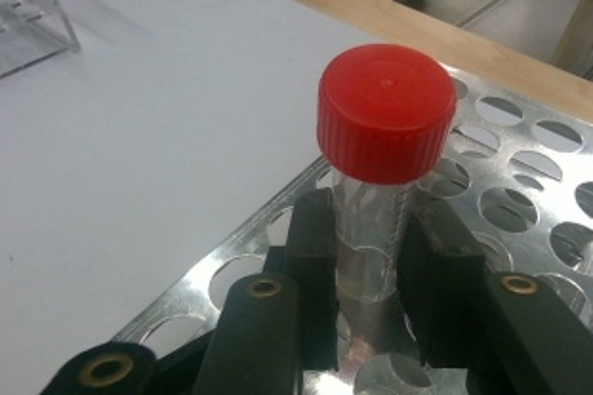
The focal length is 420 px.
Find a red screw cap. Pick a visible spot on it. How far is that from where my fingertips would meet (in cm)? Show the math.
Where the fingertips would meet: at (369, 253), depth: about 11.2 cm
Red screw cap: at (386, 92), depth: about 5.4 cm
Ahead = object depth - fingertip depth = 5.4 - 11.2 = -5.8 cm
Right of the fingertips: about -0.2 cm
Down from the fingertips: about -2.4 cm
Straight-line distance = sqrt(ahead^2 + right^2 + down^2) = sqrt((-5.8)^2 + (-0.2)^2 + (-2.4)^2) = 6.3 cm
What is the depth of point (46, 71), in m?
0.280
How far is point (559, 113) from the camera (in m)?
0.163
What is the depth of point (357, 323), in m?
0.092
